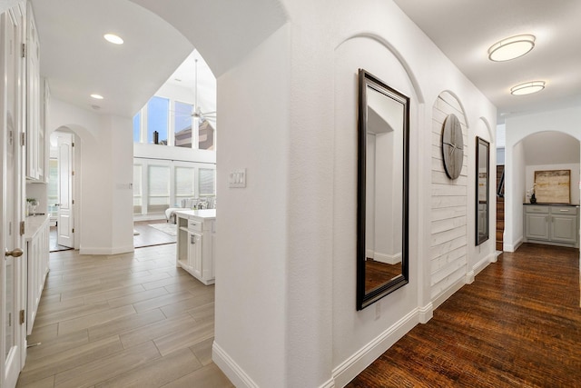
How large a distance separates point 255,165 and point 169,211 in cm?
815

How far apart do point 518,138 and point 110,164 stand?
796 cm

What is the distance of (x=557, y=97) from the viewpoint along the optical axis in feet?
14.1

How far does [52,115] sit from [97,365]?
427 centimetres

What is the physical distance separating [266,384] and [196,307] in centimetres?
158

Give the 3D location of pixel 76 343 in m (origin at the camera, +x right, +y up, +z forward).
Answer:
(-1.72, -1.20, 2.19)

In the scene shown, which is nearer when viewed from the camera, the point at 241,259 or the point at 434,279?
the point at 241,259

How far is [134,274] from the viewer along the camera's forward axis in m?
3.88

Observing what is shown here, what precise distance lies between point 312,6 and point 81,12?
82.6 inches

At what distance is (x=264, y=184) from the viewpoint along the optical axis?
5.04 feet

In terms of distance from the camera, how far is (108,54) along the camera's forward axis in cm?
297

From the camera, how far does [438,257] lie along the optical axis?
2885 mm

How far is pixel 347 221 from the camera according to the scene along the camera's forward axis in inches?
69.6

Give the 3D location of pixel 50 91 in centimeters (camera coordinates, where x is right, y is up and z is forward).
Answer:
(-358, 153, 406)

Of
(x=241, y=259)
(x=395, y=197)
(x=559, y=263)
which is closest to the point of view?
(x=241, y=259)

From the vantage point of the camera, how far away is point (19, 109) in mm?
1836

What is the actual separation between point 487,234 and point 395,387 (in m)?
3.77

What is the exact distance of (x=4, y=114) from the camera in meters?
1.39

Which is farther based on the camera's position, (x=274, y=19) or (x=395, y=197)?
(x=395, y=197)

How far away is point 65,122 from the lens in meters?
4.57

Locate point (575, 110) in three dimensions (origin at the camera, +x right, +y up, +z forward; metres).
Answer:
(5.07, 1.49, 4.85)

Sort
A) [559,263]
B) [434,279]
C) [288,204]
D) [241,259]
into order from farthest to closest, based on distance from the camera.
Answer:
1. [559,263]
2. [434,279]
3. [241,259]
4. [288,204]

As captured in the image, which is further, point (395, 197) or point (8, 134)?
point (395, 197)
